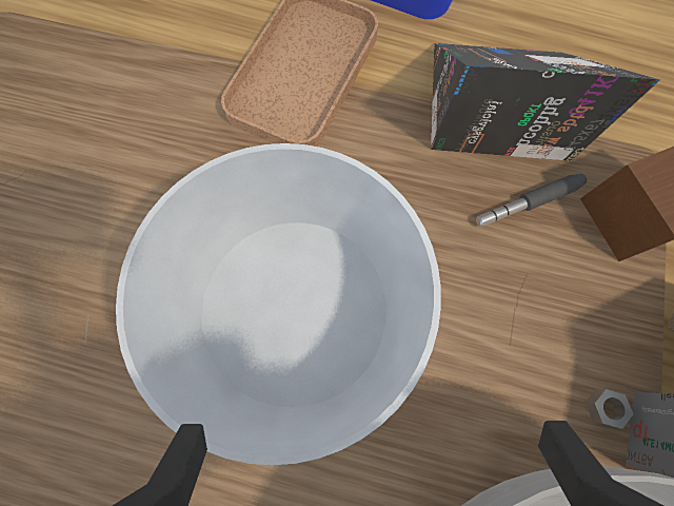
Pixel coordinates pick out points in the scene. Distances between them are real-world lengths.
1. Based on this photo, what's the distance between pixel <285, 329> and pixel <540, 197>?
Around 15.7 centimetres
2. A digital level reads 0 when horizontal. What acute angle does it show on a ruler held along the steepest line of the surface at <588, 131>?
Around 90°
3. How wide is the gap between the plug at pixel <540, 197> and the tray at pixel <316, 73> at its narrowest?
Around 10.1 centimetres
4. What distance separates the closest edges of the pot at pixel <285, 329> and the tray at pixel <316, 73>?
Around 4.0 centimetres
